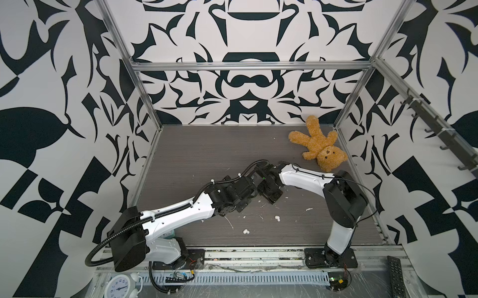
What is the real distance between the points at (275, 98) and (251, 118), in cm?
20.5
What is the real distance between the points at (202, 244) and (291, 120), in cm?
90.3
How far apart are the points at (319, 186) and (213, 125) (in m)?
0.878
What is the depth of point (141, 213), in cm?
44.1
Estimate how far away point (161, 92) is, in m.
1.089
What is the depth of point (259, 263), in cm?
75.0
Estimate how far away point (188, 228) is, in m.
0.837
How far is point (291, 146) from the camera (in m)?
1.125
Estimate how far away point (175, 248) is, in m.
0.621
